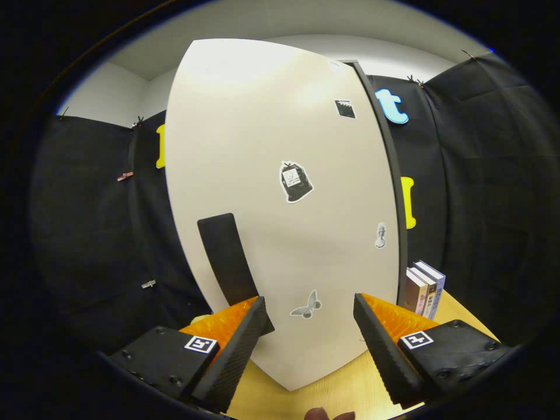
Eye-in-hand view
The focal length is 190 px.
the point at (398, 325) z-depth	3.1 in
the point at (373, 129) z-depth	10.3 in
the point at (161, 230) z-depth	34.2 in
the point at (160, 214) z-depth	34.3 in
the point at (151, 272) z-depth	33.3 in
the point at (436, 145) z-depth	28.0 in
